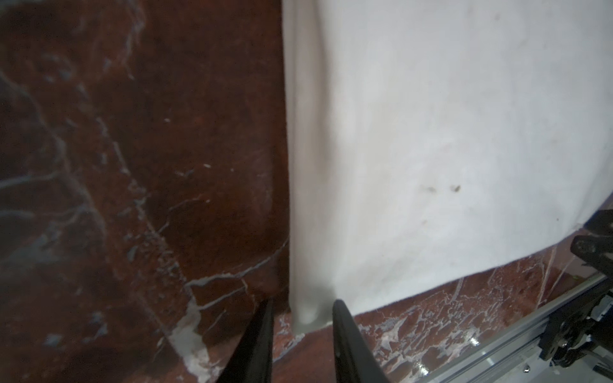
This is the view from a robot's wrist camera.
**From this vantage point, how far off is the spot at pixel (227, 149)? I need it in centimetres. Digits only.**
7.1

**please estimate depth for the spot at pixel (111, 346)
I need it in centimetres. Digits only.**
7.6

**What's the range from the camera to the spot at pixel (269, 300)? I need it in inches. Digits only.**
3.6

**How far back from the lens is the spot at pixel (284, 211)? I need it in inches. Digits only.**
3.4

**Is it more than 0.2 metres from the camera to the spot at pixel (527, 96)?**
no

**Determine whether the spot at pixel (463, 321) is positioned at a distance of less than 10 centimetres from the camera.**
no

